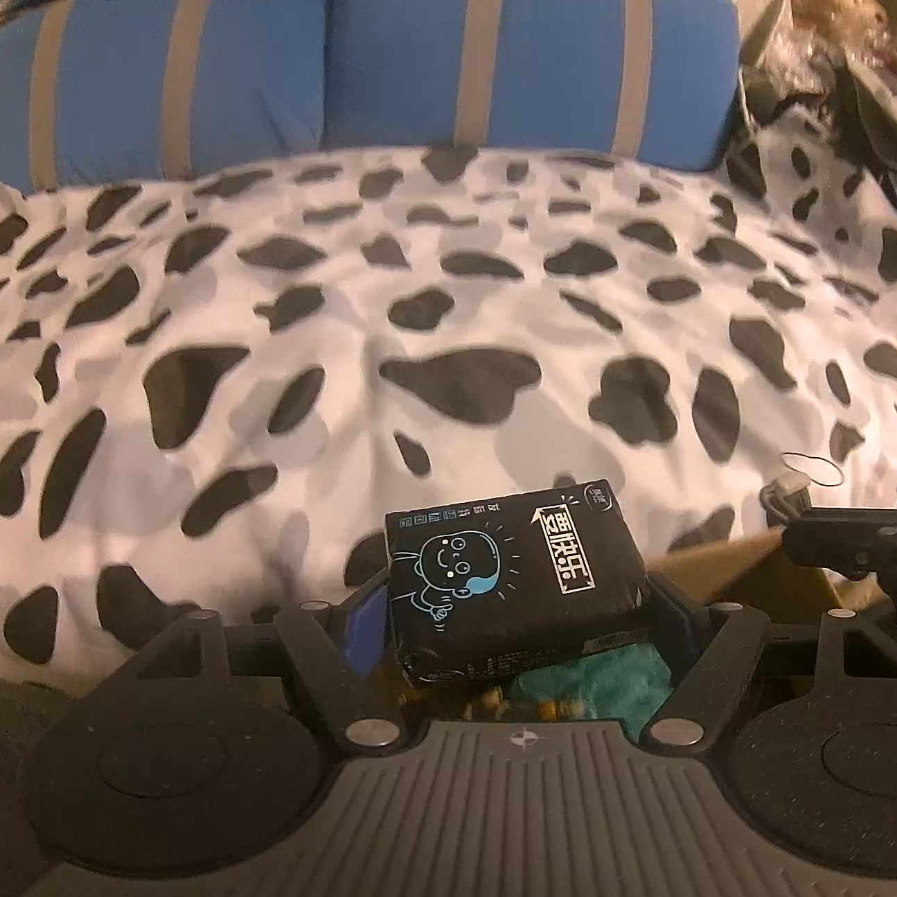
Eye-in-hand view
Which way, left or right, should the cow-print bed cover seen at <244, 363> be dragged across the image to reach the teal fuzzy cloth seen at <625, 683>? right
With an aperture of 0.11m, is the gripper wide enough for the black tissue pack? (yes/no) yes
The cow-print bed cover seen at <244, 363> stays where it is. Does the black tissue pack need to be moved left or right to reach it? left
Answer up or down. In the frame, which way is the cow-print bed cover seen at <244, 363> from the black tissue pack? up
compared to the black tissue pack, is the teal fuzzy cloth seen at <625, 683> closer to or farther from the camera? farther
